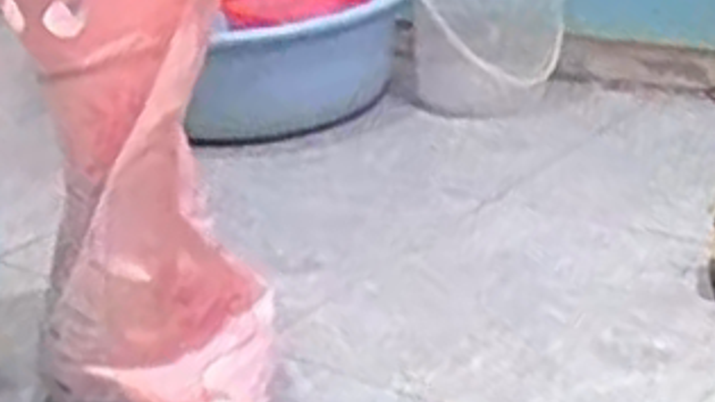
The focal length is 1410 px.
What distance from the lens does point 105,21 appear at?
0.803 m

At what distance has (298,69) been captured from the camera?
4.480ft

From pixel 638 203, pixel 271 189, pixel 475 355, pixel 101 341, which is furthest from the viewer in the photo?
pixel 271 189

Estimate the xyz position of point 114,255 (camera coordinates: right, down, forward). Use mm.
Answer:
(-137, 31, 796)

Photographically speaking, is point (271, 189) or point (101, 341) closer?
point (101, 341)

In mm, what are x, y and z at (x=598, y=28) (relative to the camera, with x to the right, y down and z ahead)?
(242, -174, 1418)

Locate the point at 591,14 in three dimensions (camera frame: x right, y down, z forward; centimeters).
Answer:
(23.5, -18.7, 141.7)

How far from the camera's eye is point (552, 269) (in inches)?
41.58

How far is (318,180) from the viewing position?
1318 mm

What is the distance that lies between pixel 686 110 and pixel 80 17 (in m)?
0.743

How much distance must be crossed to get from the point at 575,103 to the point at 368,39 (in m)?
0.220

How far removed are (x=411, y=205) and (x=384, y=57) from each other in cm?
24.3

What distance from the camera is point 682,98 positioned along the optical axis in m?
1.389

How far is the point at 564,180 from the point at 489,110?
242 millimetres

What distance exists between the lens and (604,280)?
3.386ft

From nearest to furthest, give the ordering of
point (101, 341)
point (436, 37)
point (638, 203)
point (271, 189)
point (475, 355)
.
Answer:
point (101, 341) → point (475, 355) → point (638, 203) → point (271, 189) → point (436, 37)

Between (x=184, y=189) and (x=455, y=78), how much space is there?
724 mm

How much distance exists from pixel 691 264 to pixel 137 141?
1.529ft

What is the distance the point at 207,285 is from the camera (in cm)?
84.1

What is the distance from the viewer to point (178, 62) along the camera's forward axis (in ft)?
2.573

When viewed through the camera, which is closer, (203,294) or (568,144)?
(203,294)

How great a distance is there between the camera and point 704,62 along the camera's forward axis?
139.0 centimetres

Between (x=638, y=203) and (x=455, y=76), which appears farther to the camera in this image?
(x=455, y=76)
